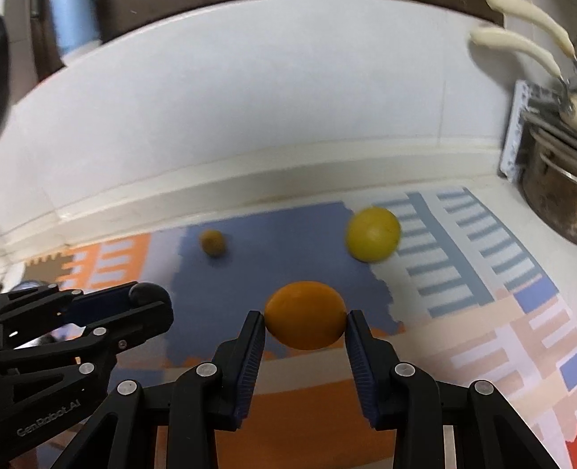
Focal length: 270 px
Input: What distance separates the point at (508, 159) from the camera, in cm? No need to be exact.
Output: 31 cm
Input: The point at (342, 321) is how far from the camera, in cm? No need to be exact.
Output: 11 cm
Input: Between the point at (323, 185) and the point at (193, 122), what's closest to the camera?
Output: The point at (193, 122)
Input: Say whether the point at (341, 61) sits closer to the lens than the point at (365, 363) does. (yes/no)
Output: No
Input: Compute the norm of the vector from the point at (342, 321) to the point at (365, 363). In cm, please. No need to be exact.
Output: 3 cm
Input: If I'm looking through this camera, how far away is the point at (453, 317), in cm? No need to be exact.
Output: 18 cm
